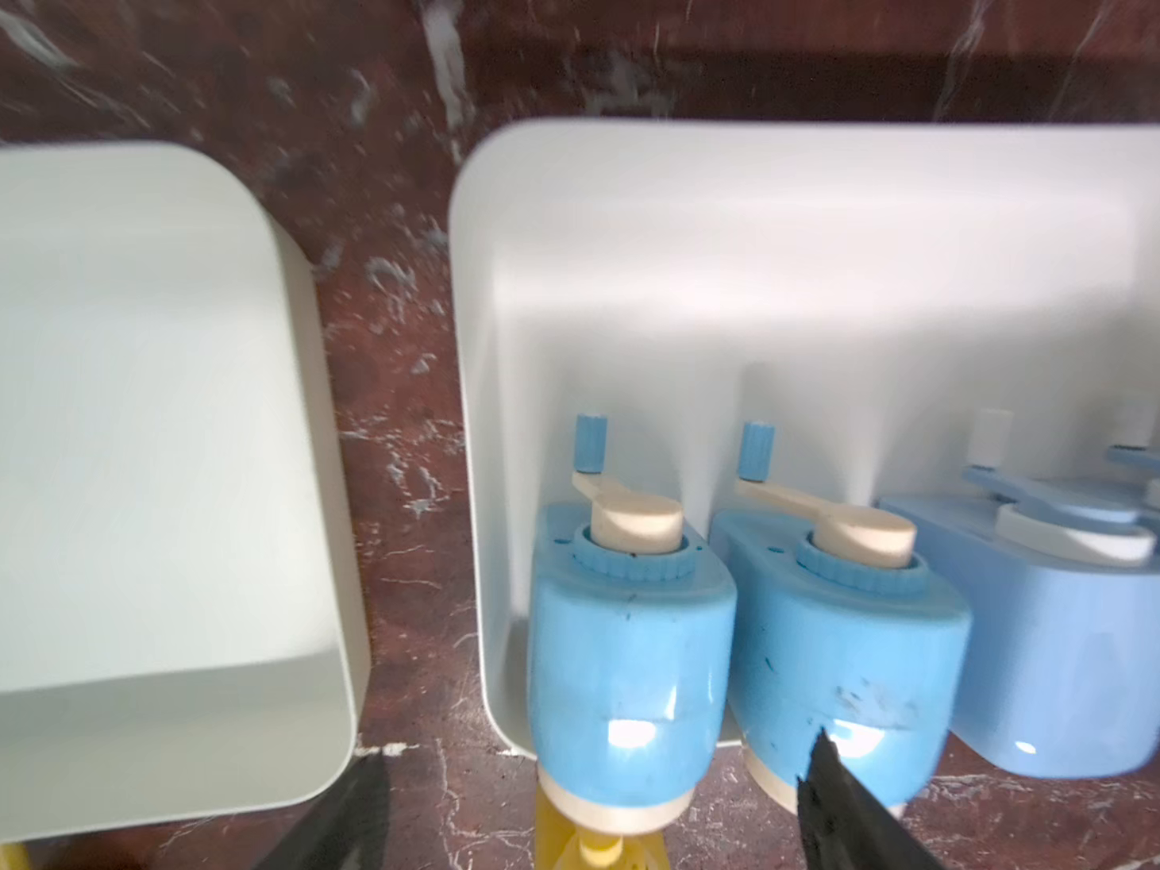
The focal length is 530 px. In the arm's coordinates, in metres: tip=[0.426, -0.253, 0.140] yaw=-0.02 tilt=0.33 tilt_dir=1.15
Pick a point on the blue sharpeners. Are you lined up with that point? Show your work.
Blue sharpeners: pixel (626, 651)
Spot straight below the gripper: (573, 672)
Error right in the picture ~ 0.012 m
Error up in the picture ~ 0.006 m
Picture right, in the arm's axes = (cos(yaw), sin(yaw)) = (cos(-0.02), sin(-0.02)) = (1.000, -0.020)
Picture up, in the arm's axes = (-sin(yaw), cos(yaw)) = (0.020, 1.000)
Move = error right * picture right + error up * picture up = 0.012 * (1.000, -0.020) + 0.006 * (0.020, 1.000) = (0.012, 0.006) m
New position = tip + move = (0.426, -0.253) + (0.012, 0.006) = (0.438, -0.247) m
Distance to move = sqrt(0.012**2 + 0.006**2) = 0.013 m
Lined up (within 0.02 m)? 0.013 < 0.02, so yes
